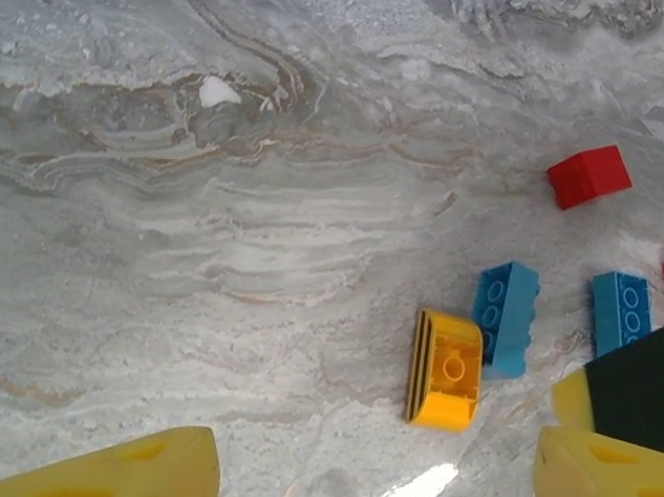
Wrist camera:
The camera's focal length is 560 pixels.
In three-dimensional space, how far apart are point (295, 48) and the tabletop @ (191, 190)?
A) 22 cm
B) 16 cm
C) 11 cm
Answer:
C)
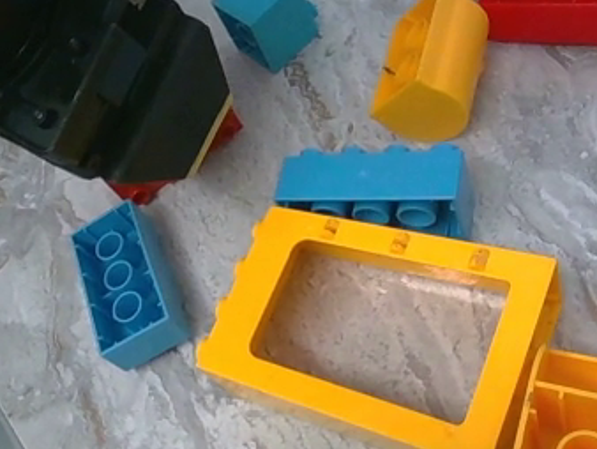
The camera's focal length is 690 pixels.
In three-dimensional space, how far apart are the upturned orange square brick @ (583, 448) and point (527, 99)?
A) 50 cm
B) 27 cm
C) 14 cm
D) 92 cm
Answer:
C)
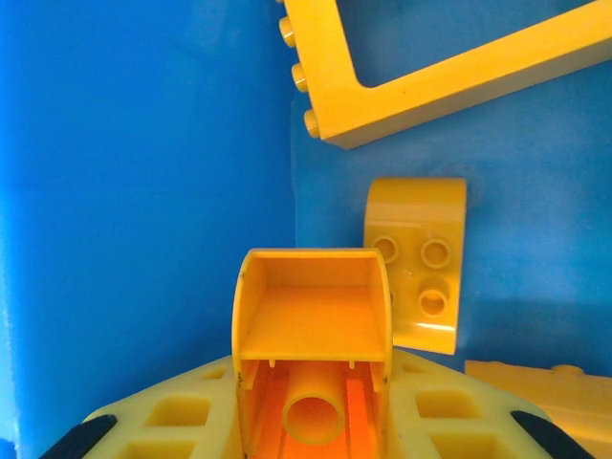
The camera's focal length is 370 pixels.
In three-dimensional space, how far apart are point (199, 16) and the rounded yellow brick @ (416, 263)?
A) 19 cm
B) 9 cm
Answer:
B)
